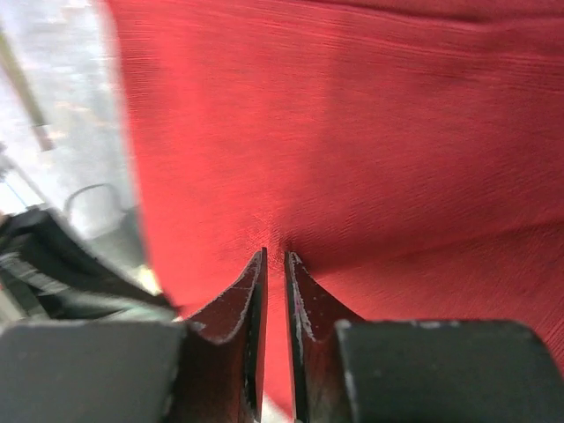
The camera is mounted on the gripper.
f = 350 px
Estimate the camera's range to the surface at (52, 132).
about 33.5 cm
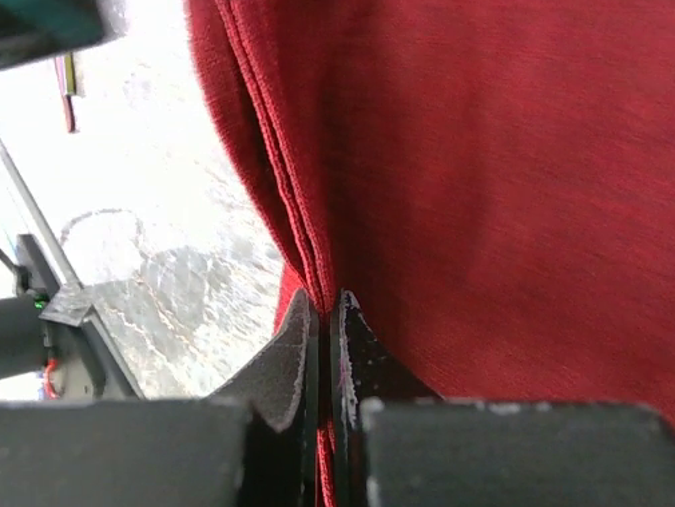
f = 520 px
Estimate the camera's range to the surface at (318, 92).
about 15.9 cm
